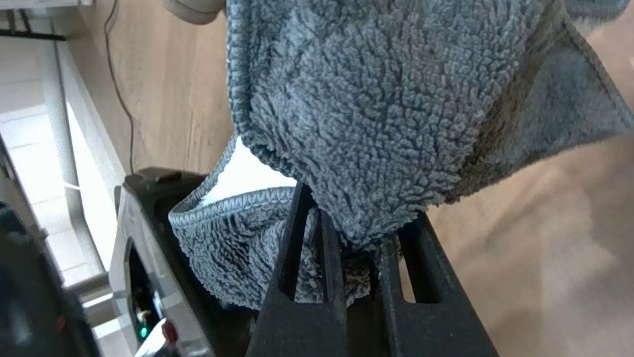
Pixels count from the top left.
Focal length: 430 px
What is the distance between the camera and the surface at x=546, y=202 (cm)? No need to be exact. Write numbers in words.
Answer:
Thirty-three centimetres.
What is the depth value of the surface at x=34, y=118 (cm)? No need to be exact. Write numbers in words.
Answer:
One hundred ninety-five centimetres.
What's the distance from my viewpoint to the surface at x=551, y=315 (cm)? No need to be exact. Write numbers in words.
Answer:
Thirty-five centimetres.
